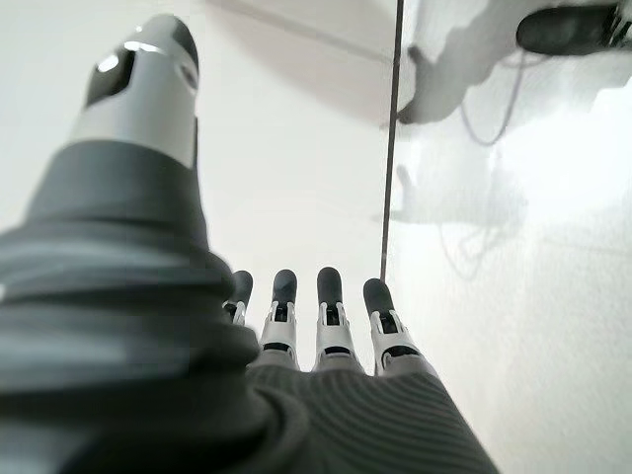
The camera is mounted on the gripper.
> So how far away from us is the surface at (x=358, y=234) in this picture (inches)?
Maybe 19.0 in.
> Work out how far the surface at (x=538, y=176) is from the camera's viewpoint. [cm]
Around 53.3 cm.
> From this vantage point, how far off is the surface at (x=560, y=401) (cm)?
Looks like 59.2 cm.
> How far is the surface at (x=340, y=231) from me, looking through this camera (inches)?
I'd estimate 16.9 in.
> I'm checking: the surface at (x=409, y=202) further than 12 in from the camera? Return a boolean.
true
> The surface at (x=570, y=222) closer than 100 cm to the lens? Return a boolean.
true
